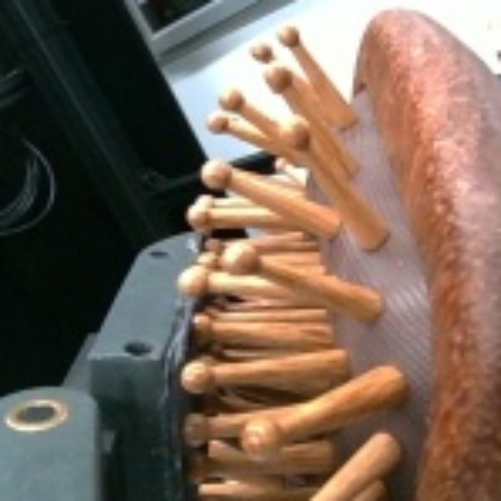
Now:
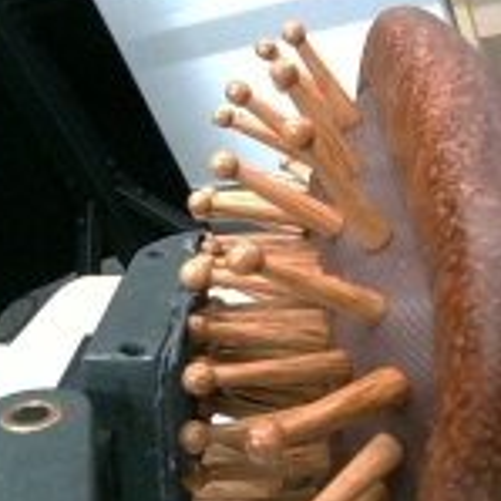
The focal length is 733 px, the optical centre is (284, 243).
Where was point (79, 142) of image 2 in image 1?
hidden
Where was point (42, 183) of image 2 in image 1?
hidden
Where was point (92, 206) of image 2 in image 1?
hidden
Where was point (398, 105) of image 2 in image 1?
on the gripper
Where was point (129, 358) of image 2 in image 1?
on the gripper
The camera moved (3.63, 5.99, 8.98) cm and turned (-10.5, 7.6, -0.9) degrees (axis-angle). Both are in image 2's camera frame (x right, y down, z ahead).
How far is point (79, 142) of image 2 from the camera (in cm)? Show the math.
Same point in image 1: hidden, so can't triangulate
Depth by eye ≈ 143.7 cm
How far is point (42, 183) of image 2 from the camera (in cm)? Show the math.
Same point in image 1: hidden, so can't triangulate
Depth by eye ≈ 154.6 cm
